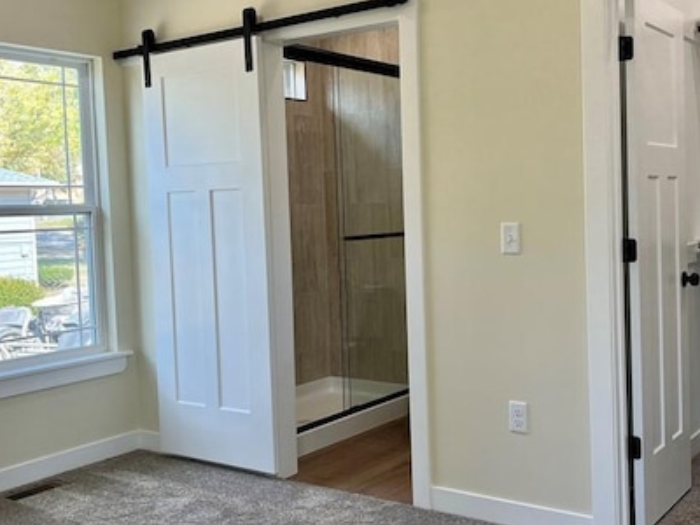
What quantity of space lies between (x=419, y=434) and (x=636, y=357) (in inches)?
37.3

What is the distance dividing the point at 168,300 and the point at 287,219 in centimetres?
80

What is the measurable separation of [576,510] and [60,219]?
2806 mm

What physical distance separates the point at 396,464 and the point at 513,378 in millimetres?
1126

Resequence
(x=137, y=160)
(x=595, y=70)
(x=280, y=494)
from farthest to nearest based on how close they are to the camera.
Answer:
(x=137, y=160) → (x=280, y=494) → (x=595, y=70)

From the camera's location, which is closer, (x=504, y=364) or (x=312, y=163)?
(x=504, y=364)

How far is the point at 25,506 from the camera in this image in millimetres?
3691

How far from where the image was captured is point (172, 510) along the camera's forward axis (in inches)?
140

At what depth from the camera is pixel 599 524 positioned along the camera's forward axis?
9.75 ft

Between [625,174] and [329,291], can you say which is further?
[329,291]

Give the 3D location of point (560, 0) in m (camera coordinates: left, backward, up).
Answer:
(-0.75, -2.93, 0.93)

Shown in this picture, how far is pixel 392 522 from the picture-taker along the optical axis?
130 inches

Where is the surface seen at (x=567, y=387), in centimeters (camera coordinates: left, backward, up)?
(-80, -303, -46)

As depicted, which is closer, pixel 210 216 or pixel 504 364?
pixel 504 364

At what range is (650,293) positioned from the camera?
306 centimetres

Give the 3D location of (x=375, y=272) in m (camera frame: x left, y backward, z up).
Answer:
(-0.15, -5.00, -0.06)

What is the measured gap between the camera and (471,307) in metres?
3.26

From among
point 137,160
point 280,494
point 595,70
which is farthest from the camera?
point 137,160

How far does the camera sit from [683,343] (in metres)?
3.39

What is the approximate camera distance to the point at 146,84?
426 centimetres

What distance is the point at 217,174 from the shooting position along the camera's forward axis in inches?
158

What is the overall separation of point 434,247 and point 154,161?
1.67m

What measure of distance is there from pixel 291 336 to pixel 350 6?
61.3 inches
